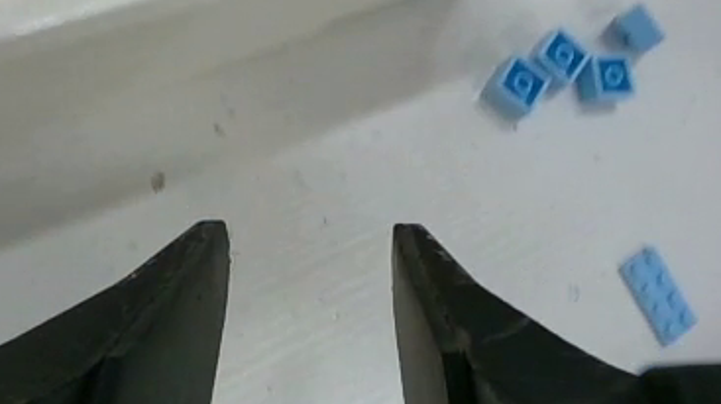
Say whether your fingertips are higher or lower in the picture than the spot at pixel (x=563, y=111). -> Lower.
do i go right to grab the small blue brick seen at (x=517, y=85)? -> Yes.
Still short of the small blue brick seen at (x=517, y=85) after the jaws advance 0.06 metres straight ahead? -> Yes.
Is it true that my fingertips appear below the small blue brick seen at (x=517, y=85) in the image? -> Yes.
